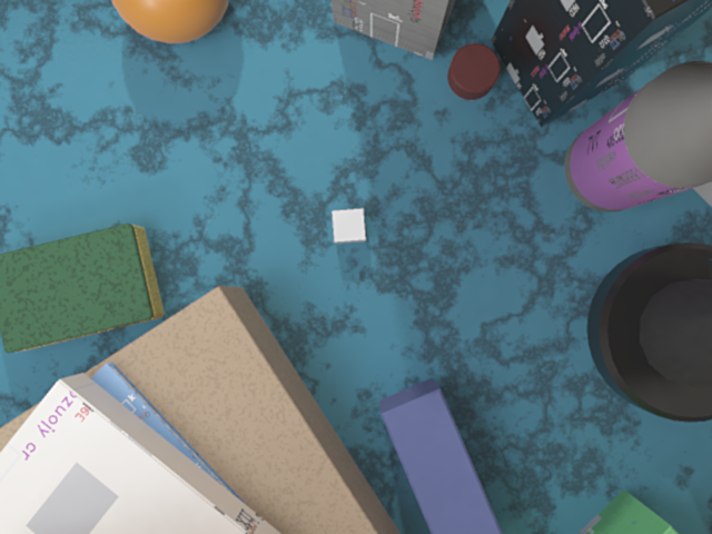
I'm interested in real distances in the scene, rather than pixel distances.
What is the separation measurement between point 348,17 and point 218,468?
0.983 feet

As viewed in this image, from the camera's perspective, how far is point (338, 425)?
50.4 centimetres

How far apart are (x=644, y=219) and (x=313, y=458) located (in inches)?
10.88

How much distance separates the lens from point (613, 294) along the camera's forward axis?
1.543 feet

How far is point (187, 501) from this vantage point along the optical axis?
38.3 cm

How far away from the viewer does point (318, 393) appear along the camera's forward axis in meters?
0.51

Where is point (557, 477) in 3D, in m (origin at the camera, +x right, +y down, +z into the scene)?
(0.137, 0.143, 0.500)

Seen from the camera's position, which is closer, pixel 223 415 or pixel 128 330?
pixel 223 415

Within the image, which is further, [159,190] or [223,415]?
[159,190]

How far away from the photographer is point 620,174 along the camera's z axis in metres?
0.41

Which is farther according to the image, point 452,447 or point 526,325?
point 526,325

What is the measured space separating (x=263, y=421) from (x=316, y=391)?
0.08m

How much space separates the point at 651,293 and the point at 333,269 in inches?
8.17

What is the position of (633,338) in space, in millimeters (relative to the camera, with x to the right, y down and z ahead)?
(176, 46, 468)

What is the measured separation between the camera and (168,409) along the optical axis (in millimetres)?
426

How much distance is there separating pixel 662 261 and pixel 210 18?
1.075ft

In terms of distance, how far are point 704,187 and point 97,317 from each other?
1.342 ft

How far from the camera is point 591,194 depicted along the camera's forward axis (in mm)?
477

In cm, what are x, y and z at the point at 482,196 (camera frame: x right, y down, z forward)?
(8.7, -4.9, 50.8)

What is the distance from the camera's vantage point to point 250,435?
42.5cm

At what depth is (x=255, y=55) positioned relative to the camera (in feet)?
1.69
